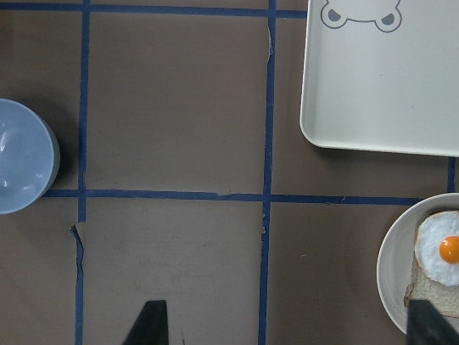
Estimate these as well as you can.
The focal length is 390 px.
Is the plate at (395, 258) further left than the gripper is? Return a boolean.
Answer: False
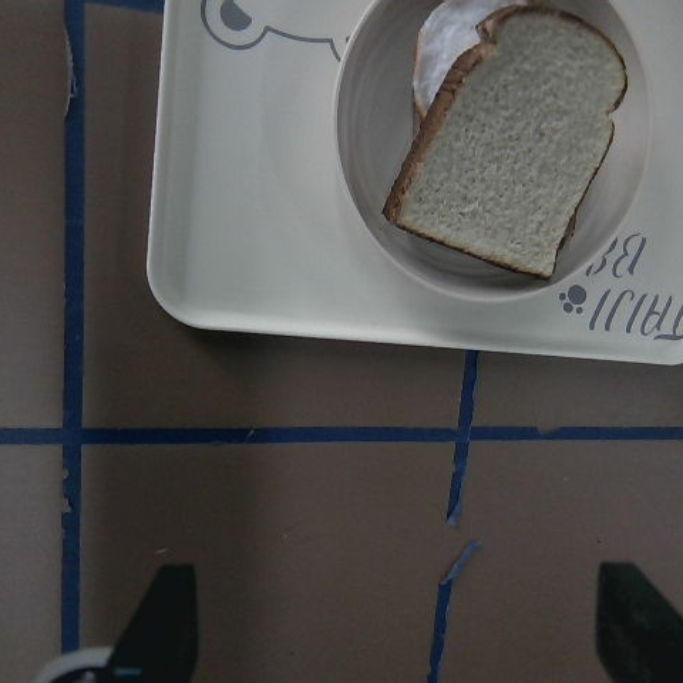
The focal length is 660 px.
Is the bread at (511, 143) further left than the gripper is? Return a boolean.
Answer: False
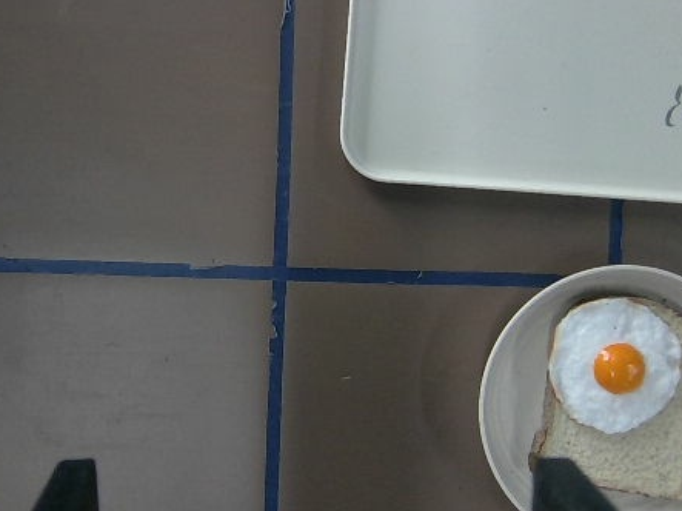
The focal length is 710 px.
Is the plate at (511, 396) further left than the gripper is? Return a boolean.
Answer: False
